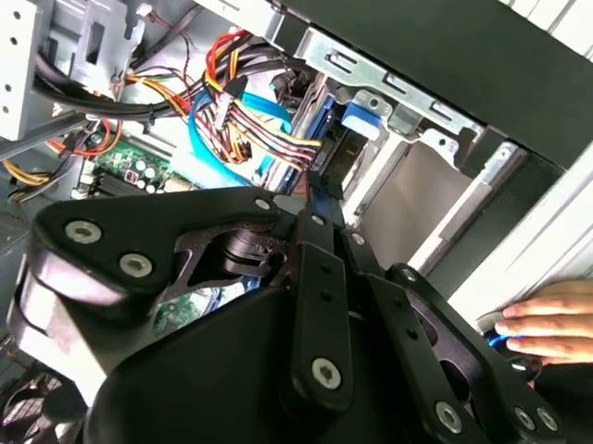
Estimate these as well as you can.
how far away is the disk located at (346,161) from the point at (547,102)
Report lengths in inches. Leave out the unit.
3.2
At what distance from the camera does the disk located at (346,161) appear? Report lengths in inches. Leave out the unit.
6.8
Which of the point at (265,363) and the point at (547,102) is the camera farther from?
point at (547,102)
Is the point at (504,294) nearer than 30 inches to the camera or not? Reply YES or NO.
YES
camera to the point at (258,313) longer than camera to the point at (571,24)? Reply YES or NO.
NO
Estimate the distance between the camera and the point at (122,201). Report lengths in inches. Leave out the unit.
3.3
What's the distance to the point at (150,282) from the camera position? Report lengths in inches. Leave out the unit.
2.7
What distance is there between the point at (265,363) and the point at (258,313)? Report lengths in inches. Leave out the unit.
0.5
